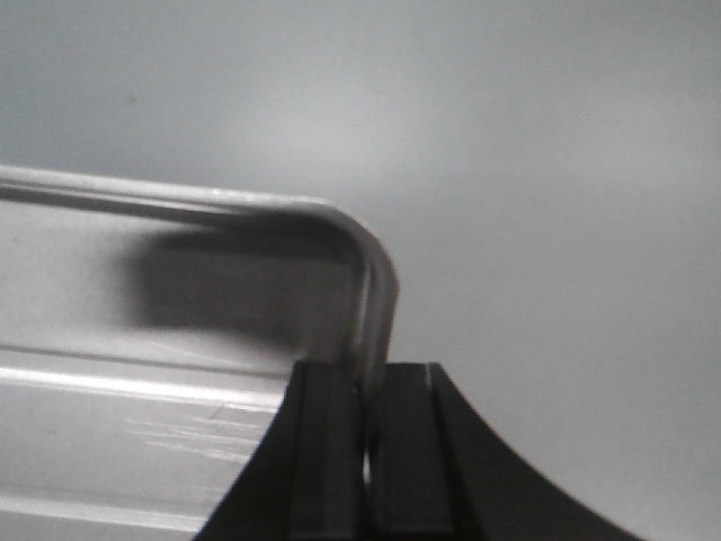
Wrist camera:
Query: I want to know how far the surface at 429,506 is from the camera. Use m.
Result: 0.081
Query: Give an estimate of the distance between the tray at pixel 168,316 and the surface at 258,299. Use m.
Result: 0.024
Query: How far off is the tray at pixel 168,316 from whoever took this picture? Use m.
Result: 0.141
Query: Give me the range from the camera to the surface at 416,393. Use m.
Result: 0.103
Query: What is the distance between the camera and the surface at 330,309? Use m.
Result: 0.134
Query: Is the surface at 132,232 in front of the surface at 368,429, as seen from the camera?
Result: No.
Query: Checking: how far is the surface at 241,205 from my camera right now? Use m.
Result: 0.128
